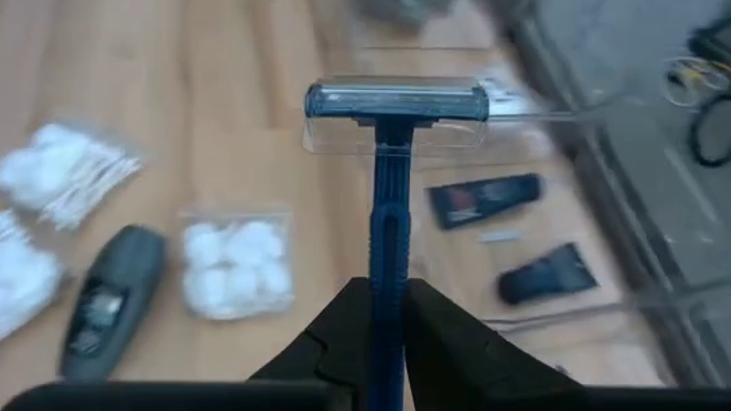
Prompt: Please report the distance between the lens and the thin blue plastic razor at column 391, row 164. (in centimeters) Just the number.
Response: 10.4

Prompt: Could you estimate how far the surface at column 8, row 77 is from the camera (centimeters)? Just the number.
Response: 39.8

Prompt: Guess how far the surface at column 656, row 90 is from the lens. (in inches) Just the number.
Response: 80.7

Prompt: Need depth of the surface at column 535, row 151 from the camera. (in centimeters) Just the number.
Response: 47.5

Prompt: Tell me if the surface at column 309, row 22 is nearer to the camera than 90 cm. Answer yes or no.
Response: yes

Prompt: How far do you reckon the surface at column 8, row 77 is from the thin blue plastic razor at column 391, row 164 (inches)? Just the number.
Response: 18.2

